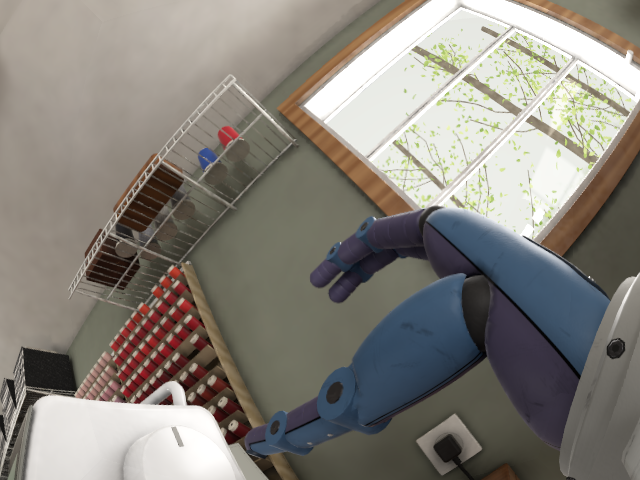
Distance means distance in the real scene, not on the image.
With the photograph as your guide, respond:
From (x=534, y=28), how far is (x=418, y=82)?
4.50 m

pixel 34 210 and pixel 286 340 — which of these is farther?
pixel 34 210

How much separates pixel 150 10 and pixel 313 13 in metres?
0.50

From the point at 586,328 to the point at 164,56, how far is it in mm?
1048

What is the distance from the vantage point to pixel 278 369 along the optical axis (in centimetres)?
63.7

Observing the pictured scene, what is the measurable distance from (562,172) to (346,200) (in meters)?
3.93

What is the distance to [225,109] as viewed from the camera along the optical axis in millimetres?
934

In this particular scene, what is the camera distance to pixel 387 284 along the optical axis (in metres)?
0.59

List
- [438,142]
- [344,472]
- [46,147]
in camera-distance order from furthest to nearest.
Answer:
1. [438,142]
2. [46,147]
3. [344,472]

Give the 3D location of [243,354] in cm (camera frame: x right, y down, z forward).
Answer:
(-17.5, 26.1, 69.0)

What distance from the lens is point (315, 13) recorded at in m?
0.85

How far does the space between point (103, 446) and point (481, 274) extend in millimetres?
233

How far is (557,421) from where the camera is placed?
49 millimetres

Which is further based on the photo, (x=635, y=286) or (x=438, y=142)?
(x=438, y=142)

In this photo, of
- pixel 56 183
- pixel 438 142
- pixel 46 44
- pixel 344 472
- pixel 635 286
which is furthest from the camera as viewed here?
pixel 438 142

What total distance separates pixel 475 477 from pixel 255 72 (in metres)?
1.15

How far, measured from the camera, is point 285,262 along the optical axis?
71.4 cm

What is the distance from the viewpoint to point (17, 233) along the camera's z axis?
2.729ft

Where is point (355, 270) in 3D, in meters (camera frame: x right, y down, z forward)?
(0.024, 0.020, 0.214)

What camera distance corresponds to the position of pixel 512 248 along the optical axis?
0.261 ft

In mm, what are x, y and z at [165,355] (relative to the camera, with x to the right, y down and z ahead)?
(-400, 299, 732)

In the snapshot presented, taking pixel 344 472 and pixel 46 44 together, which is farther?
pixel 46 44

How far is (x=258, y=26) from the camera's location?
2.684 feet
